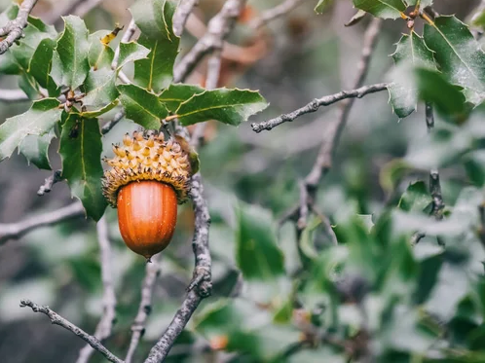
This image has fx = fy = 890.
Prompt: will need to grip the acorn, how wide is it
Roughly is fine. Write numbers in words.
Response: Two centimetres

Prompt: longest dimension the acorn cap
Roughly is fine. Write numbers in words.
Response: Two centimetres

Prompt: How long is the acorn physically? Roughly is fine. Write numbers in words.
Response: Three centimetres

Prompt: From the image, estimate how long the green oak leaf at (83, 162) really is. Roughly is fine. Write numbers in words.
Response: Three centimetres

